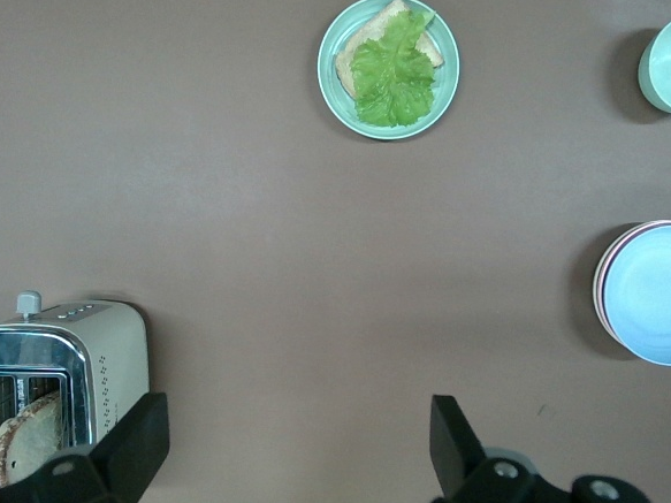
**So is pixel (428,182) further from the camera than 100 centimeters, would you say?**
no

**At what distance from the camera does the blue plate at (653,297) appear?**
65.9 centimeters, roughly.

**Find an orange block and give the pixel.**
I don't see the orange block anywhere in the frame.

